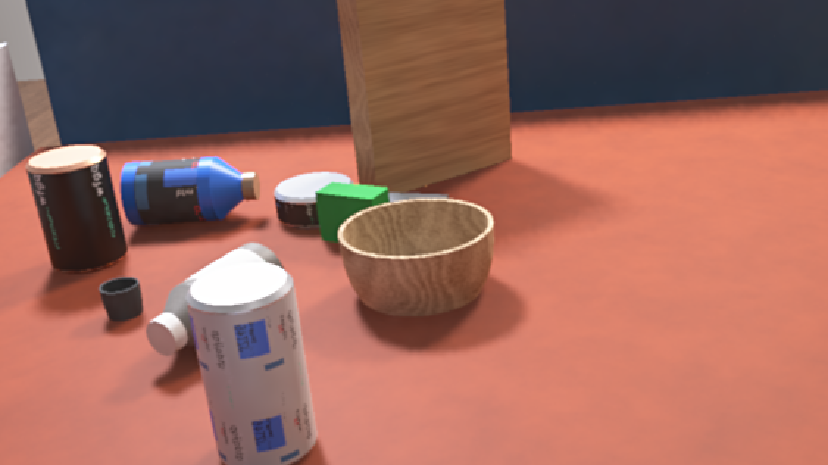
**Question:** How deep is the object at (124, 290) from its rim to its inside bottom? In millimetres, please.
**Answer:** 22

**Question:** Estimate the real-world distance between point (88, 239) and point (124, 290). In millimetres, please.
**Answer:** 126

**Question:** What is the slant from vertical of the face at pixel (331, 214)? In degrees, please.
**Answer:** 0

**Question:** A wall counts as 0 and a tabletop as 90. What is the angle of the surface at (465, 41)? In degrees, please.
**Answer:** 0

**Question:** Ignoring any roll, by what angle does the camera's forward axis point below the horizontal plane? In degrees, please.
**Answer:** 22

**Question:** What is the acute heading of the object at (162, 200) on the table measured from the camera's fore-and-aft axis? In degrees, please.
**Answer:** 85

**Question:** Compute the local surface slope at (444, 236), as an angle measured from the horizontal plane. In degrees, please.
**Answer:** 78

